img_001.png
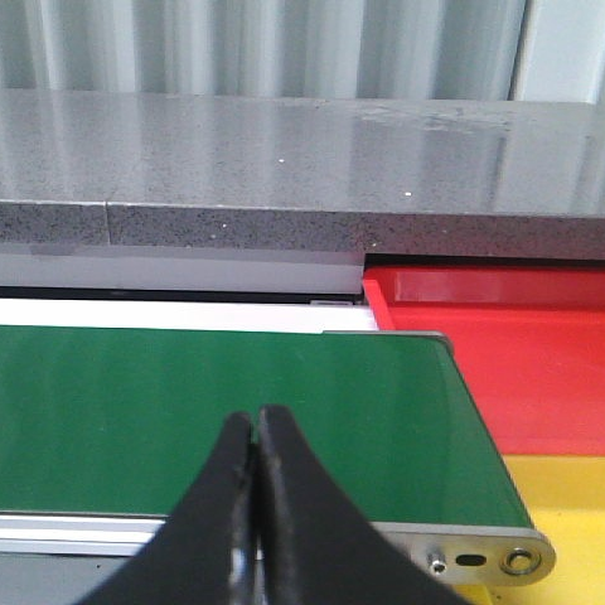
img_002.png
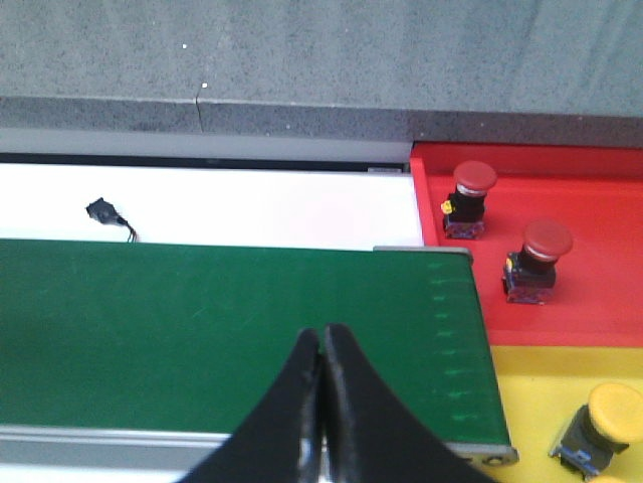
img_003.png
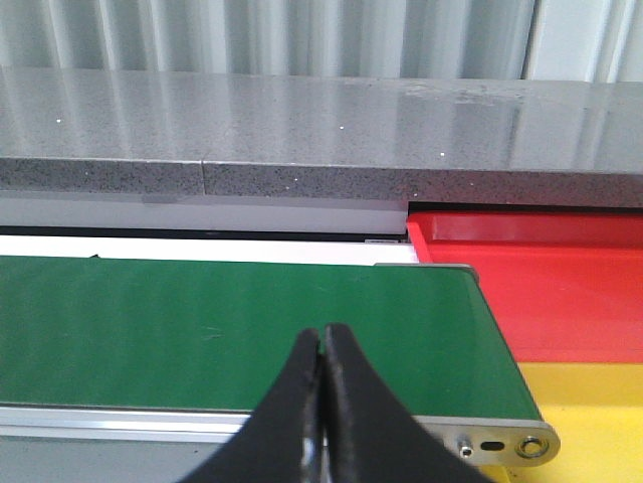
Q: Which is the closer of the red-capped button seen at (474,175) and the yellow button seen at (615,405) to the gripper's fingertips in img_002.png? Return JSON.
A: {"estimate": "yellow button"}
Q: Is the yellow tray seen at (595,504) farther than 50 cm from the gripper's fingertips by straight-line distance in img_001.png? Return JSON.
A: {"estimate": false}
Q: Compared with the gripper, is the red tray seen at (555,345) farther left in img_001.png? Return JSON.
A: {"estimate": false}
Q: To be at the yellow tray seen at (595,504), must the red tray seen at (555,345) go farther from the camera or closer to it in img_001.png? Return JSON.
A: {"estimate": "closer"}
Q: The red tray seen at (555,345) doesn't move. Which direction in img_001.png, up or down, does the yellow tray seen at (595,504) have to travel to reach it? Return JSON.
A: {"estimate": "up"}
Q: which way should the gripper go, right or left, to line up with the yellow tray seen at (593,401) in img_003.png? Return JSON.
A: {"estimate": "right"}
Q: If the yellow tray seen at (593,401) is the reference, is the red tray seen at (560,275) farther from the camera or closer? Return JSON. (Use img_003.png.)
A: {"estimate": "farther"}
